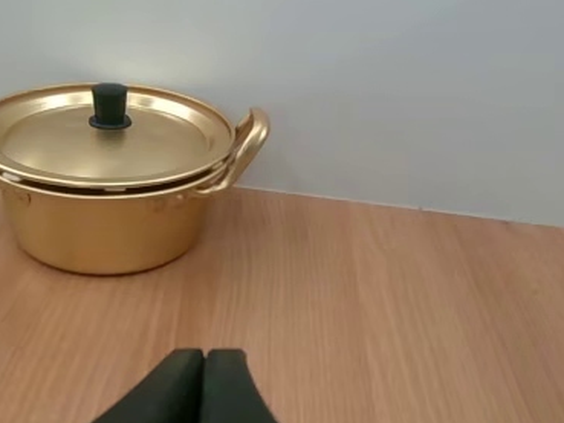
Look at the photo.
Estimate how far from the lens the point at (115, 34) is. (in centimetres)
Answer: Estimated at 45.1 cm.
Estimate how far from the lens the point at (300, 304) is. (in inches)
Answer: It's about 14.7 in away.
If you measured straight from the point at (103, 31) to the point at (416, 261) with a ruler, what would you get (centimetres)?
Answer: About 29.2 cm, straight-line.
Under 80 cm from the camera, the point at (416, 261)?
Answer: yes
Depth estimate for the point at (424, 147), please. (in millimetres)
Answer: Close to 482 mm.
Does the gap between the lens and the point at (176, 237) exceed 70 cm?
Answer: no
